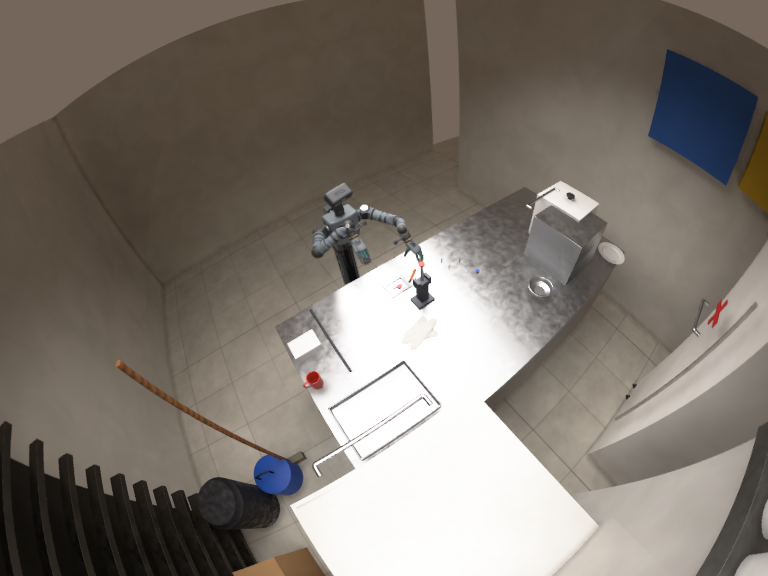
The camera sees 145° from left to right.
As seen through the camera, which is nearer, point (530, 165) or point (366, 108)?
point (530, 165)

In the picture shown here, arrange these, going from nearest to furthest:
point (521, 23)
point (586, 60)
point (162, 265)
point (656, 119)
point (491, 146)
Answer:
point (656, 119) → point (586, 60) → point (521, 23) → point (491, 146) → point (162, 265)

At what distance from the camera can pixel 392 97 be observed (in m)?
4.11

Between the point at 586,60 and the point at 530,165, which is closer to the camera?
the point at 586,60

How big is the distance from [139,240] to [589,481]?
223.49 inches

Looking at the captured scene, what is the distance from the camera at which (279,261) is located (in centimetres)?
374.6

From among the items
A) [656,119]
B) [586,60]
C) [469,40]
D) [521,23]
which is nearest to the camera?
[656,119]

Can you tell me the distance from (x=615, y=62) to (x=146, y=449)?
191.60 inches

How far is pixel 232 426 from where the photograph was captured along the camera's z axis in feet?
7.83

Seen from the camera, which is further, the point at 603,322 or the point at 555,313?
the point at 603,322

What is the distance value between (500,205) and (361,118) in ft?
9.13

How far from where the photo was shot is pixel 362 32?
3137mm

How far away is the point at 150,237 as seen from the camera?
326.5 cm

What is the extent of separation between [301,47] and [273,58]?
0.39 m

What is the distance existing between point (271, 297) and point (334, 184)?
7.254 ft

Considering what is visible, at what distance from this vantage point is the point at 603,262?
1.95m

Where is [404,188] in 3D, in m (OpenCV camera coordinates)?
(0.316, -1.532, 4.489)

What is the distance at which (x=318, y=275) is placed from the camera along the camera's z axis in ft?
11.46

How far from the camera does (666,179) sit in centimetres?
161.9

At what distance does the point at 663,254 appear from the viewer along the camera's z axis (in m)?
1.95

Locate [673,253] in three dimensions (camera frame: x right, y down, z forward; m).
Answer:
(2.622, -0.312, 1.840)

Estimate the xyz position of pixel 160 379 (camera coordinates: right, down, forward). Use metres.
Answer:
(-2.363, 0.967, 2.494)

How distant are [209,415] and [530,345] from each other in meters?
2.87
